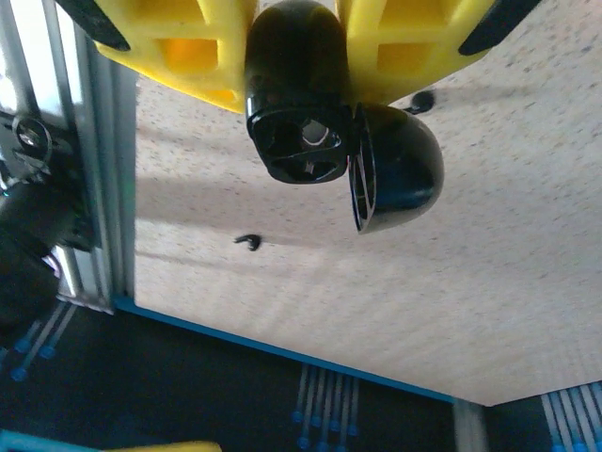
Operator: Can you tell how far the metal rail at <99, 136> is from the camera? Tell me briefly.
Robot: About 33 cm.
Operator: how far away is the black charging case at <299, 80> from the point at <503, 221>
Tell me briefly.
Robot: My estimate is 32 cm.
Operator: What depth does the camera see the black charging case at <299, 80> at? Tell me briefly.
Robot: 6 cm from the camera.
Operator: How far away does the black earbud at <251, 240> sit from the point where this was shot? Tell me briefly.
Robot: Its depth is about 39 cm.
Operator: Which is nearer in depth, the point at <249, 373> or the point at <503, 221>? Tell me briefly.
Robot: the point at <503, 221>
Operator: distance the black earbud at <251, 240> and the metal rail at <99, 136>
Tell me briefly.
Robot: Just about 17 cm.
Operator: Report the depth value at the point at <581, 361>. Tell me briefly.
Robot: Somewhere near 51 cm.
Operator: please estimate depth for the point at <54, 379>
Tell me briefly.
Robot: 55 cm or so.
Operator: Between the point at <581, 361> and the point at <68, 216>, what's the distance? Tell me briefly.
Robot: The distance is about 68 cm.
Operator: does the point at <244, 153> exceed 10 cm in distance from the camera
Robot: Yes.
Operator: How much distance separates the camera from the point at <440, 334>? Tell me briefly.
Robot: The camera is 52 cm from the point at <440, 334>.
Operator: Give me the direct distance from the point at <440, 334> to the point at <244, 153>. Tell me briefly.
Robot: I'd say 39 cm.
